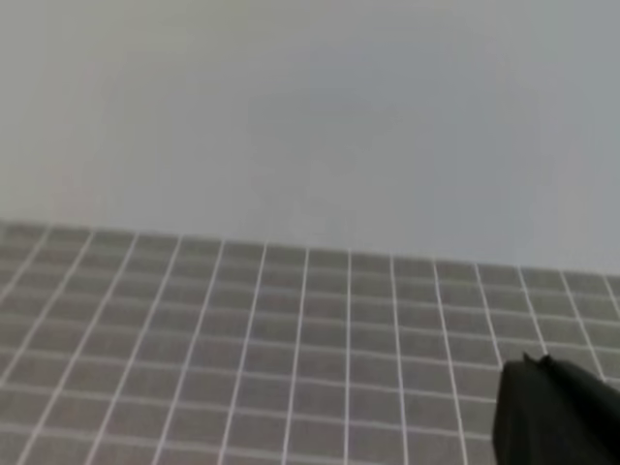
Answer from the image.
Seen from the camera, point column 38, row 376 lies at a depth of 19.8 inches.
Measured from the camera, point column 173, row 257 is 25.3 inches away.
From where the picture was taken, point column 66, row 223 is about 26.3 inches away.
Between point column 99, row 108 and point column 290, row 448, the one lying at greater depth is point column 99, row 108.
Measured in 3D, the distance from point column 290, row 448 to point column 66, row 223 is 14.7 inches.
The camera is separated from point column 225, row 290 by 24.0 inches.
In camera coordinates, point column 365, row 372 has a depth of 21.4 inches.
